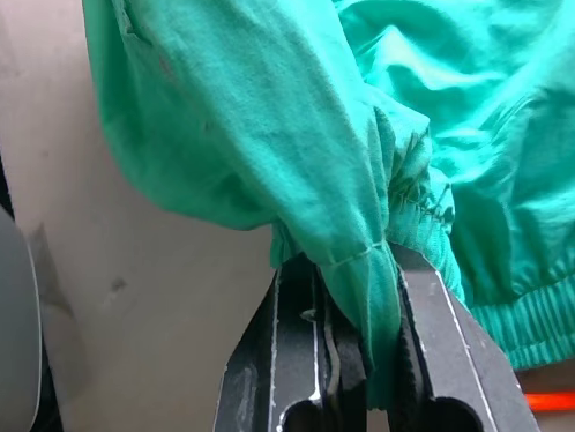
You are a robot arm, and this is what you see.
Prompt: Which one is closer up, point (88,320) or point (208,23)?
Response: point (208,23)

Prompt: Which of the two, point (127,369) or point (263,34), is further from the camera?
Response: point (127,369)

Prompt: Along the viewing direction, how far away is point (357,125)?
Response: 7.0 centimeters

